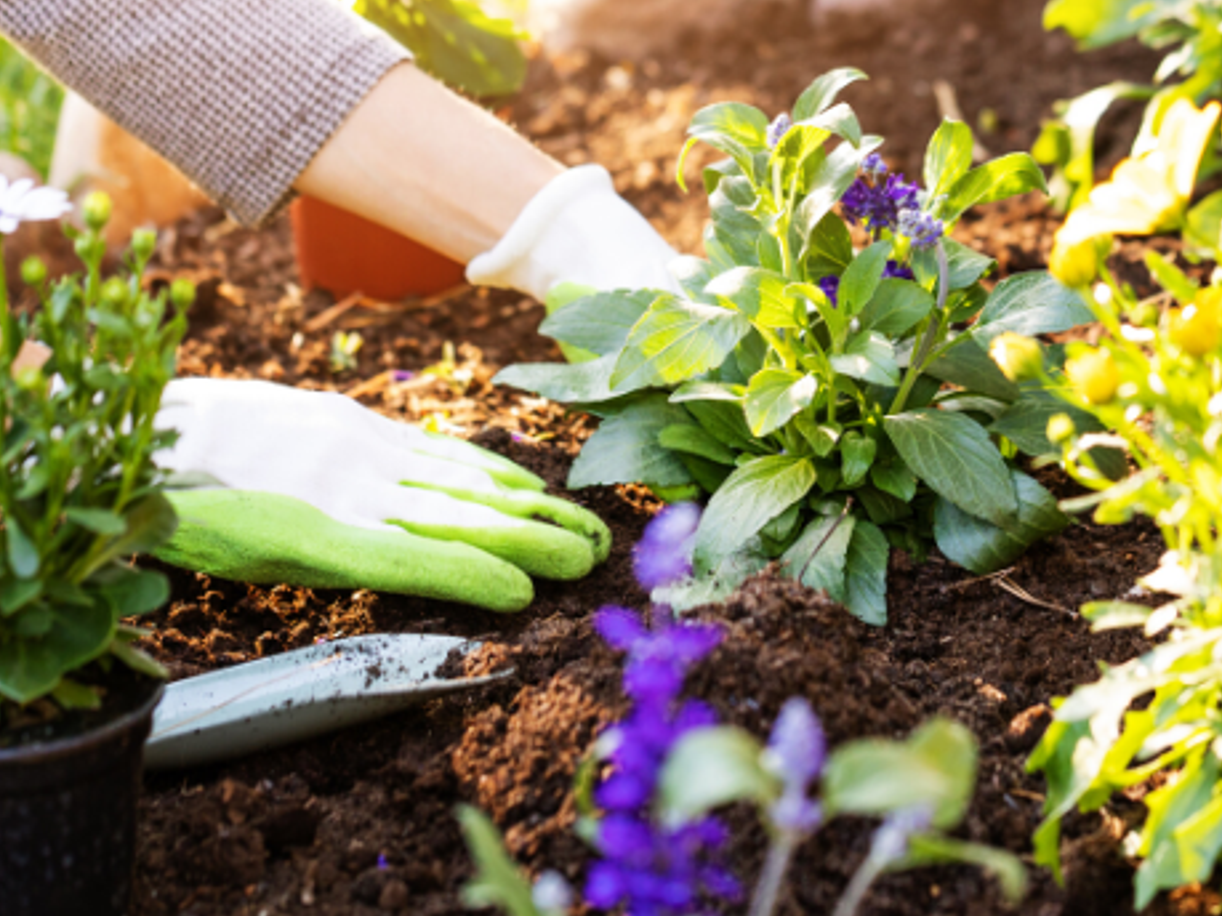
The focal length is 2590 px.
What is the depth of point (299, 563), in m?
0.995
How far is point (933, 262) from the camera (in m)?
0.976
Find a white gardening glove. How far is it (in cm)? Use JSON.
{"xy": [360, 496], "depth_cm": 102.4}
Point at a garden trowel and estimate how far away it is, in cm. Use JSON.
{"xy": [254, 701], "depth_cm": 92.0}
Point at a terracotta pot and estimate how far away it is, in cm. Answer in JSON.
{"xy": [366, 256], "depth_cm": 126.4}
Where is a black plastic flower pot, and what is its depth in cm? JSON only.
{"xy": [1, 837], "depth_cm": 81.2}
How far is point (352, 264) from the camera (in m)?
1.270
